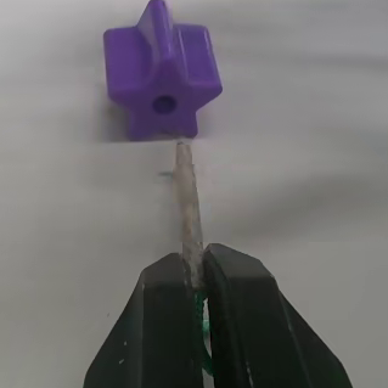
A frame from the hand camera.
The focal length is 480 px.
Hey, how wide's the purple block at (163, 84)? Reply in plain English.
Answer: To grasp the purple block at (163, 84), the gripper must open about 1.3 inches.
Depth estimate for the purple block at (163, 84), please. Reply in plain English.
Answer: Measured from the camera, the purple block at (163, 84) is 5.2 inches away.
